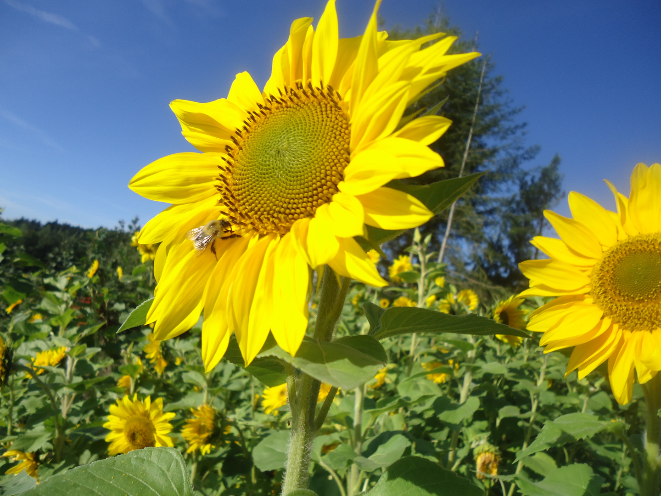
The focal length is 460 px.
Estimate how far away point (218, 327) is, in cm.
17.5
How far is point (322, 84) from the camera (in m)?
0.192
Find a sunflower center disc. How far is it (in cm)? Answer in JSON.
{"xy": [287, 160], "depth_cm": 18.9}
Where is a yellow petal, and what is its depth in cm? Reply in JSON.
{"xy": [219, 303], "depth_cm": 17.8}
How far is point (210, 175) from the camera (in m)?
0.210
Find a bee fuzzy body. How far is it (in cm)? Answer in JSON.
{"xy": [210, 234], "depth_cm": 18.7}
